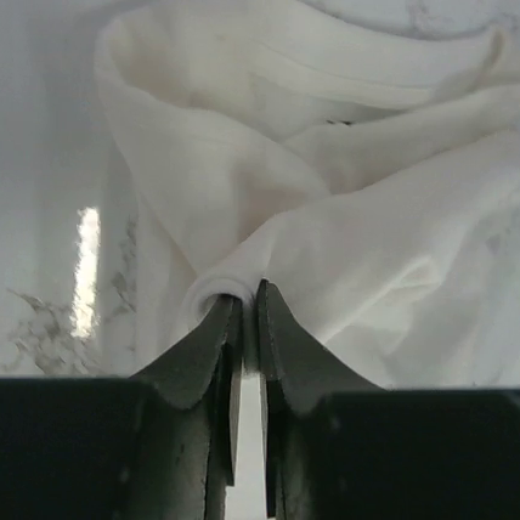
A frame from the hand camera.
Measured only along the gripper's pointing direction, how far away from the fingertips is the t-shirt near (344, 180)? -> Projected onto the approach axis, the distance from the fingertips to the t-shirt near (344, 180) comes to 0.075 meters.
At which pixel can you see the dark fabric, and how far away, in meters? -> I can't spot any dark fabric.
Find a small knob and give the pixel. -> I can't see the small knob here.
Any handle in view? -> no
